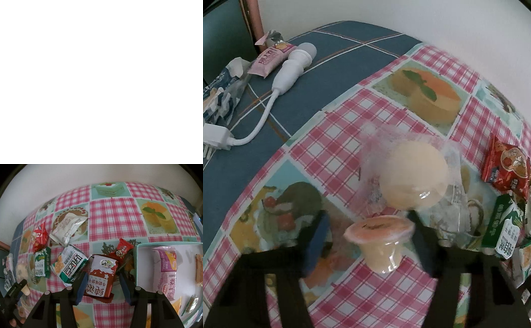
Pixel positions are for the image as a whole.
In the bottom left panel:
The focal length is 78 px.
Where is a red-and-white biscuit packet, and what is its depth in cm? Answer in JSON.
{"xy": [101, 276], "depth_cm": 11.3}
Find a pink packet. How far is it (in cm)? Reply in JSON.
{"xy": [166, 271], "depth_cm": 8.6}
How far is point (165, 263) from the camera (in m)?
0.089
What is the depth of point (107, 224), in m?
0.159
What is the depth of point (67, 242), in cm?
16.3
